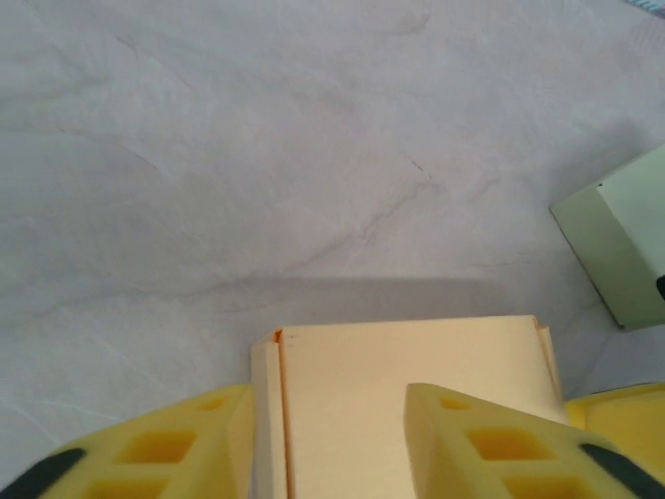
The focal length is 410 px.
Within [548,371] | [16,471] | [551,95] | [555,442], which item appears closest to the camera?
[555,442]

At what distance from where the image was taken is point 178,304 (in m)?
0.20

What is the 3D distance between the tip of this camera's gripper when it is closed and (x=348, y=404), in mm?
81

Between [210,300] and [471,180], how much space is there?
7.68 inches

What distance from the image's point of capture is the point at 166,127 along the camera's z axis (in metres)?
0.22

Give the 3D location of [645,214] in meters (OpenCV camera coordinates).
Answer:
(0.222, -0.025, 0.280)

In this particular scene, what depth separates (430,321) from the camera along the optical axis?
194 millimetres

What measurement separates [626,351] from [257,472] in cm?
27.6

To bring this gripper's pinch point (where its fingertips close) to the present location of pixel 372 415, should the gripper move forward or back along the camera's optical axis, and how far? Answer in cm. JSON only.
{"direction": "forward", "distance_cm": 7.7}

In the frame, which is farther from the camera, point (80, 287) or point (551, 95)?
point (551, 95)

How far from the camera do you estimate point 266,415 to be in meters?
0.17

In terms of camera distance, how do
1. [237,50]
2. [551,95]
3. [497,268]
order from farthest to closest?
[551,95] → [497,268] → [237,50]

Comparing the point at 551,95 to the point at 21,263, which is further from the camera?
the point at 551,95

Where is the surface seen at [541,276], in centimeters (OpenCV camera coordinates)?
(15.1, 1.8, 28.6)

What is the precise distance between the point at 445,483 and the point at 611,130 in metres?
0.41

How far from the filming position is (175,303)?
0.20 metres

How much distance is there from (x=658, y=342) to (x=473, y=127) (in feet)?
0.71

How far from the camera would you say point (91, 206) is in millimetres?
193

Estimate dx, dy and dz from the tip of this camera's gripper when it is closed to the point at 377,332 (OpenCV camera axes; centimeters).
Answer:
(2.2, 0.1, 9.0)

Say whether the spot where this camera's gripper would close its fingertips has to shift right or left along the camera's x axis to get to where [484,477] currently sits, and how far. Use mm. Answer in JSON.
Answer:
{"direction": "right", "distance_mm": 21}

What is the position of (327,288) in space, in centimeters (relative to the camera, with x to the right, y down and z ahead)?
(0.1, 2.1, 22.5)

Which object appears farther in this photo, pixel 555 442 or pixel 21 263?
pixel 21 263

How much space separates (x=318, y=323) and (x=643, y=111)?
15.83 inches

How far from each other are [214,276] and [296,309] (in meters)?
0.05

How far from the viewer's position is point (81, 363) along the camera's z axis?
0.17m

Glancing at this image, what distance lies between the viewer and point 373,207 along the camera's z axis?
9.87 inches

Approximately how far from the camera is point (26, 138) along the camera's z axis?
0.19 meters
